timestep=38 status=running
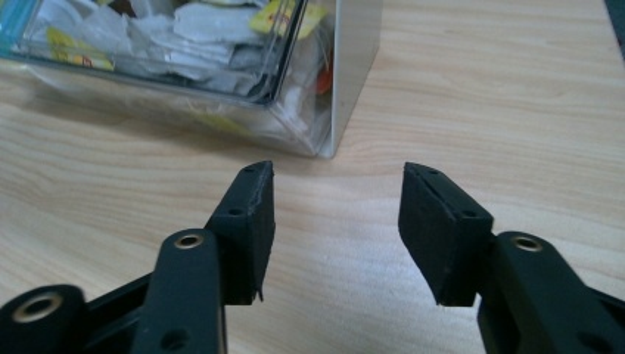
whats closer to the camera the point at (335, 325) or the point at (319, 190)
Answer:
the point at (335, 325)
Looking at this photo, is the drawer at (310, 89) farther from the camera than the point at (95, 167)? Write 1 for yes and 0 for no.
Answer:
0
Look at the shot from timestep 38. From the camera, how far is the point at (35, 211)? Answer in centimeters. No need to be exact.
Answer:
about 20 centimetres
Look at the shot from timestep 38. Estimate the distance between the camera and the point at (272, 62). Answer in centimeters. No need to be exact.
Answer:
about 15 centimetres
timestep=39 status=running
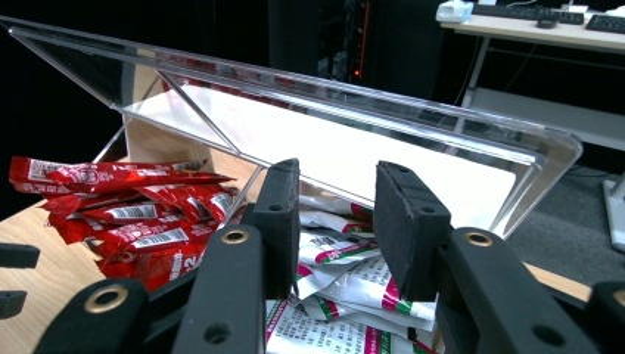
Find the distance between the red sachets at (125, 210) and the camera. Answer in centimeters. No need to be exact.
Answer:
about 20 centimetres
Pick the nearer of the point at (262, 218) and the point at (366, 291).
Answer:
the point at (262, 218)
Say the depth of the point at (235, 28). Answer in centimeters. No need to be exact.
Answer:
about 126 centimetres
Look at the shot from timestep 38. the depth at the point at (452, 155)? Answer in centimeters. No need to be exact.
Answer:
about 19 centimetres
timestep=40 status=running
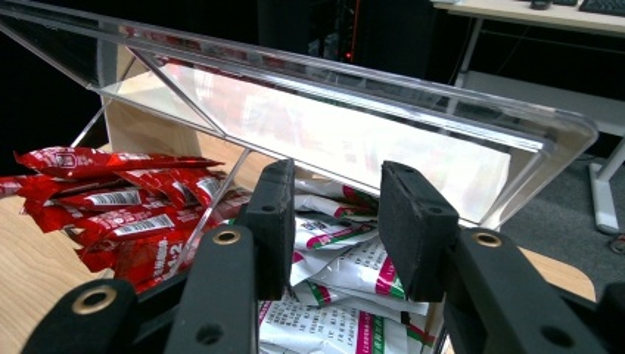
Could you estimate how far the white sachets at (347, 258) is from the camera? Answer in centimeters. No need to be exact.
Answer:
about 16 centimetres
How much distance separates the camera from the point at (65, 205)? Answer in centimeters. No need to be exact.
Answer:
about 18 centimetres
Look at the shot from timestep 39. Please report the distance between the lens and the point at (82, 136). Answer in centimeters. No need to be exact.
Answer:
about 95 centimetres
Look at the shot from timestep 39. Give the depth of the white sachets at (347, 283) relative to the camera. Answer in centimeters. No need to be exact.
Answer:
about 16 centimetres
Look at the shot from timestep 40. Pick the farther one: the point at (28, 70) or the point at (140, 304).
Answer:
the point at (28, 70)
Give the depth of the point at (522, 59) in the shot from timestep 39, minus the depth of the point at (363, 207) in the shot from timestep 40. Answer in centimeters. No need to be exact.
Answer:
141 centimetres
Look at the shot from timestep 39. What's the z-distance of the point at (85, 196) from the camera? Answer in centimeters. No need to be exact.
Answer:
about 20 centimetres
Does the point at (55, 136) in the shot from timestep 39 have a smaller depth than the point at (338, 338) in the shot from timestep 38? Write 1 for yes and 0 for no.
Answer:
0
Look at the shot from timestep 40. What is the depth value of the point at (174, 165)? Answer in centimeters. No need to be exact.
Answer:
about 23 centimetres
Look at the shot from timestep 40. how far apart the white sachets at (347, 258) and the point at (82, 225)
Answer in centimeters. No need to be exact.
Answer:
about 15 centimetres
